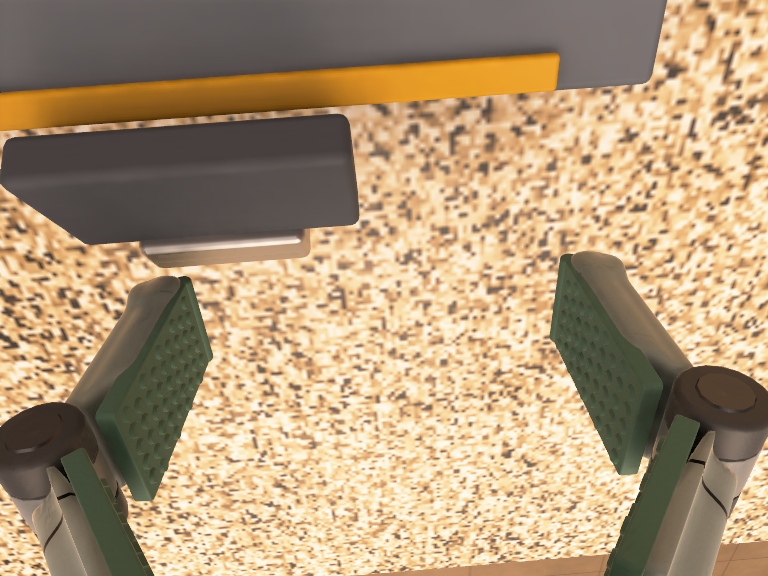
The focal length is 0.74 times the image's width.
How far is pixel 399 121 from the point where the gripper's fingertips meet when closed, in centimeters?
6.4

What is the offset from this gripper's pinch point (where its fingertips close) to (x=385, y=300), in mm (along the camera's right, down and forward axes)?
(2, -2, 68)

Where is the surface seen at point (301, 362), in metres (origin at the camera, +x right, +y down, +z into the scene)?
(-0.031, 0.028, 0.219)

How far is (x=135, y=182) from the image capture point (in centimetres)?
9.8

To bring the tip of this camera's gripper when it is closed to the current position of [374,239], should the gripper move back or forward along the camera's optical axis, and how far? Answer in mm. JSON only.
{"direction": "forward", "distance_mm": 54}

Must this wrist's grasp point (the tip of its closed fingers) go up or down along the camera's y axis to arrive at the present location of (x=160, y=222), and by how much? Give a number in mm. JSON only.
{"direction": "up", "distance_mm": 20}

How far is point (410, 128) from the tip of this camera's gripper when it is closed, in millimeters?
64

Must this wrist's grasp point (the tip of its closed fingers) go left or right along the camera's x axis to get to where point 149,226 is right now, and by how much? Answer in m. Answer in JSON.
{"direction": "left", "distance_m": 0.046}

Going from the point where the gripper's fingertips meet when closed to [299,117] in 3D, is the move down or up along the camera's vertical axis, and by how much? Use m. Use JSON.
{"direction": "up", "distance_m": 0.036}

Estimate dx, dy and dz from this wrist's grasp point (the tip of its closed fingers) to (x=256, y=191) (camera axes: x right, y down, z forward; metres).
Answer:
(-0.022, -0.024, -0.032)

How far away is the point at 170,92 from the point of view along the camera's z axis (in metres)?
0.11

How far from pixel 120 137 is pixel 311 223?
0.129 feet

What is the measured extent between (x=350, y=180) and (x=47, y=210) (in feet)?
0.18

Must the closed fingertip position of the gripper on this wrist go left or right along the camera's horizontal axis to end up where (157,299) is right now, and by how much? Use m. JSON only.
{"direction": "left", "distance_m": 0.047}

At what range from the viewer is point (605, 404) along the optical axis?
11.3 centimetres

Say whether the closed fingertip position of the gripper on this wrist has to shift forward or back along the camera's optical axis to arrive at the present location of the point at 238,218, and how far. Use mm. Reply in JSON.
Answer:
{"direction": "back", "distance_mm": 21}

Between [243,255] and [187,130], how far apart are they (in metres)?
0.04

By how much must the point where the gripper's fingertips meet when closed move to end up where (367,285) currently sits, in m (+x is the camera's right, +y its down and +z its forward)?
(-0.004, -0.007, 0.064)

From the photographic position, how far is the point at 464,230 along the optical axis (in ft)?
0.62

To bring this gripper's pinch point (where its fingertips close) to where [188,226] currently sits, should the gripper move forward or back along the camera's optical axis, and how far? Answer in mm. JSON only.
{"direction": "back", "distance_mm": 19}
